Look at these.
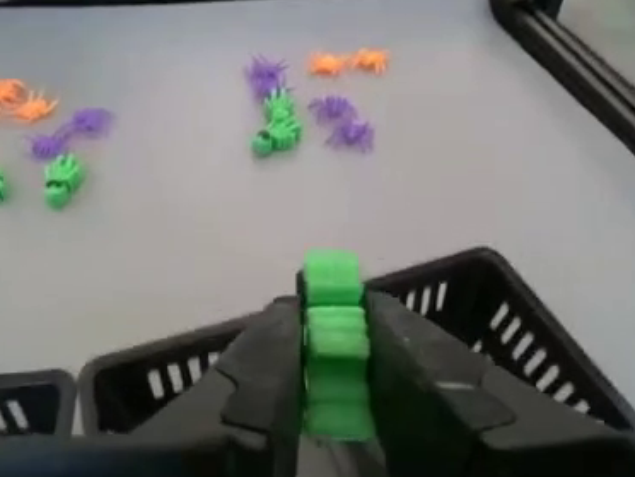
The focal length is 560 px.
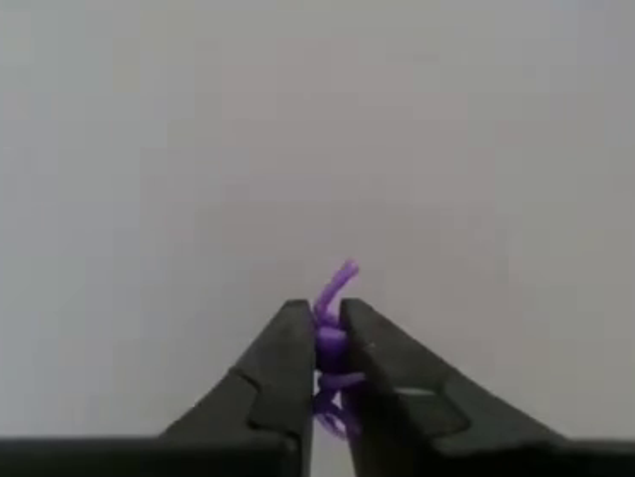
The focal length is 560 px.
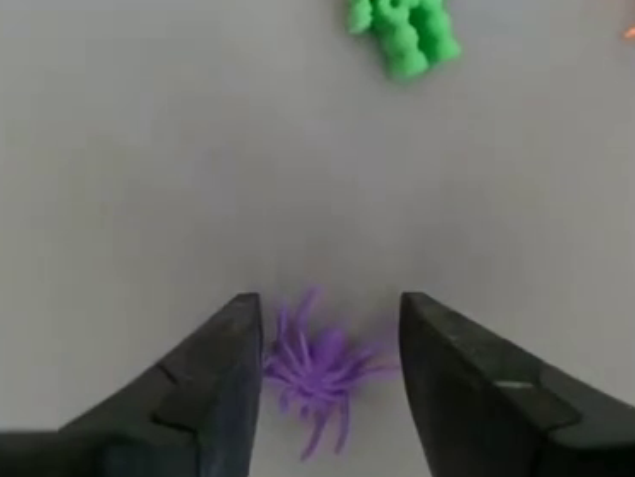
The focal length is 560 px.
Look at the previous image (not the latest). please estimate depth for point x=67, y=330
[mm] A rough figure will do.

About 134 millimetres from the camera.

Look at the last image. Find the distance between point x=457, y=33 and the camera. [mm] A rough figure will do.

I'd say 109 millimetres.

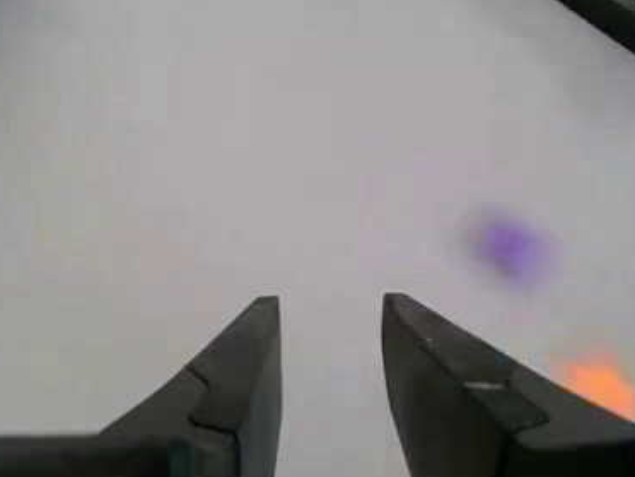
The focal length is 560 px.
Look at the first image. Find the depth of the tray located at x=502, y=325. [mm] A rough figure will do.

Maybe 216 millimetres.

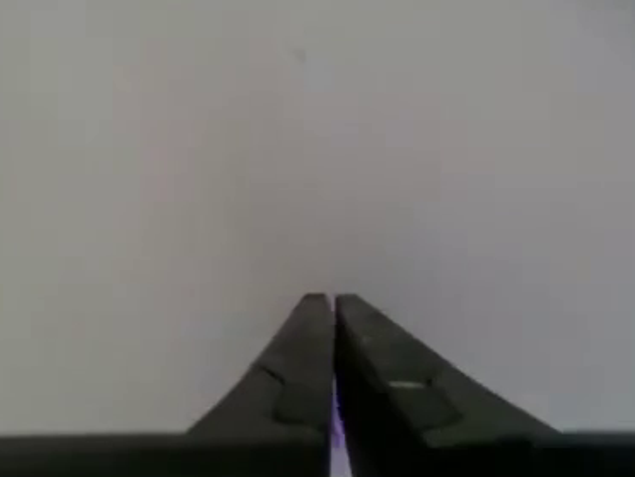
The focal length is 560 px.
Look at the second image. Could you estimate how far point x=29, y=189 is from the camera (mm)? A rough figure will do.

Looks like 134 millimetres.

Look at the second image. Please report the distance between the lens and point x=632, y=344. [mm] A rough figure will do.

It's roughly 144 millimetres from the lens.

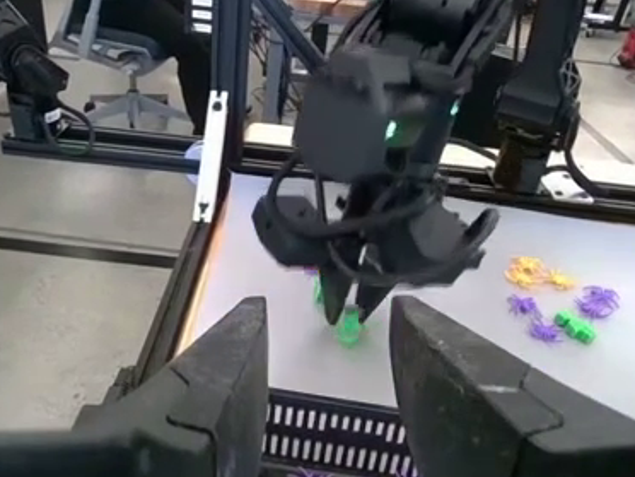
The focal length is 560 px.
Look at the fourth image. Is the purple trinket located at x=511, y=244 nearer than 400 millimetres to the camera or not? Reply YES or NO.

YES.

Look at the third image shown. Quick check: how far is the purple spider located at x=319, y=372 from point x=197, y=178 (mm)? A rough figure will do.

Best guess: 47 millimetres.

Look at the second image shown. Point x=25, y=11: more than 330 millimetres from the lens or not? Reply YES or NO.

NO.

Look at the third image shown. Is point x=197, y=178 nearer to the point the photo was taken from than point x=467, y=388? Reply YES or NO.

NO.

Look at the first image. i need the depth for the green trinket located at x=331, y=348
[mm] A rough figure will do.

Its depth is about 96 millimetres.

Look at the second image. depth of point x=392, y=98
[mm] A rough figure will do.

Around 140 millimetres.

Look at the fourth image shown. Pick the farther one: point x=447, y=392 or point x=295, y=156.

The more distant is point x=295, y=156.

